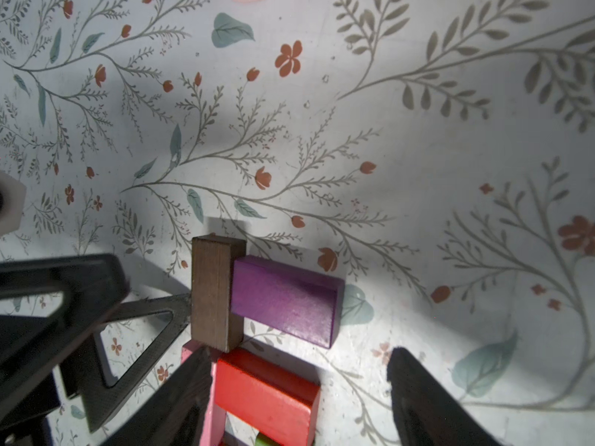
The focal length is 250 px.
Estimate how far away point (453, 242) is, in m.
0.106
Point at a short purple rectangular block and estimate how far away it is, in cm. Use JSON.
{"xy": [285, 301], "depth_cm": 12.5}
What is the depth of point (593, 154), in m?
0.087
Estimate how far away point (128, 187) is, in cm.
19.4
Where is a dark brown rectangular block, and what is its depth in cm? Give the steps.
Pixel: (214, 294)
Edge pixels: (215, 348), (219, 236)
Span in pixels = √((219 − 215)² + (348 − 236)²) = 112 px
Real span ≈ 6.2 cm
Depth = focal length × real span ÷ span in pixels = 250 × 6.2 ÷ 112 = 13.8 cm
